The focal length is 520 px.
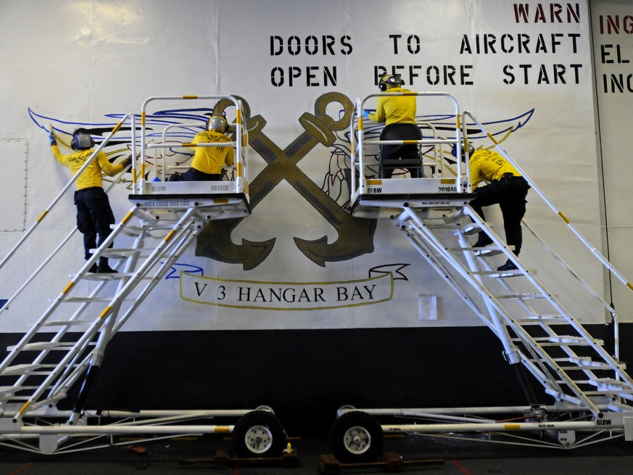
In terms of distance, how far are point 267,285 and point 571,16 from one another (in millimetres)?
6122

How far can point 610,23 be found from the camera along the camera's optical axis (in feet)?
27.1

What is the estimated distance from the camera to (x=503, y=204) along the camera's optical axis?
6.78m

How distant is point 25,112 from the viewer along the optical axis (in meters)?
7.54

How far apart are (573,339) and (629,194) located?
3.03m

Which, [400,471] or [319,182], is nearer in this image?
[400,471]

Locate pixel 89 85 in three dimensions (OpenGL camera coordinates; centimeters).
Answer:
(-333, 223, -761)

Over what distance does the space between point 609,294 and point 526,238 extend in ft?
4.85

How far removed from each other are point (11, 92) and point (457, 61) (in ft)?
21.7

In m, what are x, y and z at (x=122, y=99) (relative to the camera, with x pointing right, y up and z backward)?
(-2.84, 2.02, -7.60)

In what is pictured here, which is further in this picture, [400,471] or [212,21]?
[212,21]

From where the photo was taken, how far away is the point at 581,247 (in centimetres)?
768

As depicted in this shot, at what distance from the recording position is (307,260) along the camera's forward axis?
24.5ft

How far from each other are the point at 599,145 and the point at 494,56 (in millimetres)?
2085

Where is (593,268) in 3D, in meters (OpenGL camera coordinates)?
(4.01, -0.45, -7.66)

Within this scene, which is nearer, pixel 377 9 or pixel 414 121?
pixel 414 121

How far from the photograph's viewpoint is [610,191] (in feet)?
26.1

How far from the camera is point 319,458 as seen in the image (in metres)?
6.26

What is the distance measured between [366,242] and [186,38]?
4.03 metres

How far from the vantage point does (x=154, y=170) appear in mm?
7416

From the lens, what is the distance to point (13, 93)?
7564 mm
